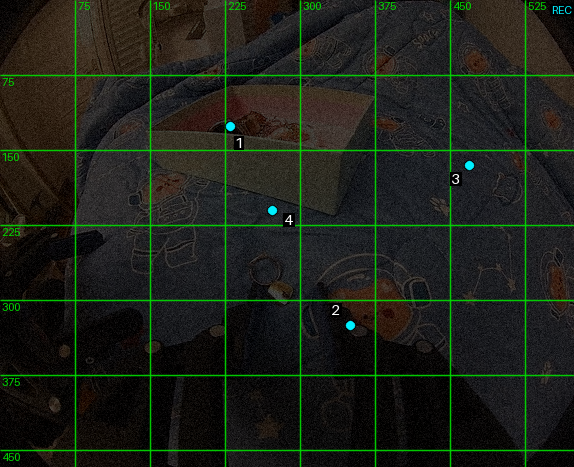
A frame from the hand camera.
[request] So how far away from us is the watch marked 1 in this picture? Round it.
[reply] 0.18 m.
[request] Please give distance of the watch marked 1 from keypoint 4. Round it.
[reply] 0.10 m.
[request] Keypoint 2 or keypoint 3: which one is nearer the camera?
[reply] Keypoint 2.
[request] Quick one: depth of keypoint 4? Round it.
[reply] 0.16 m.
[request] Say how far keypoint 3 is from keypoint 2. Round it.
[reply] 0.25 m.
